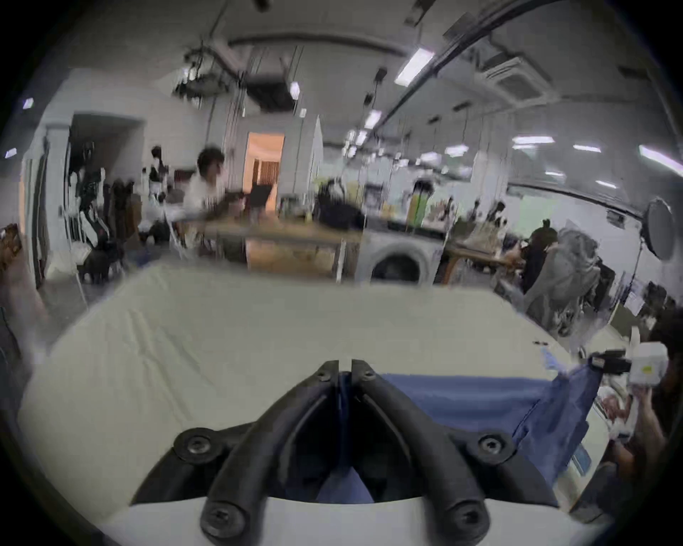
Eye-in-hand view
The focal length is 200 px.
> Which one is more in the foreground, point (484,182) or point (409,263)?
point (409,263)
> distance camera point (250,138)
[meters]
~4.68 m
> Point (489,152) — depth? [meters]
~4.51 m
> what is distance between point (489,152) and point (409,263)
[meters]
~6.47 m
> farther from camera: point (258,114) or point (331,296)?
point (258,114)
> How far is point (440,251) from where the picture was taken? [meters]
~1.28 m
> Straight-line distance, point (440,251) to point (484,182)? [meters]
~5.91 m
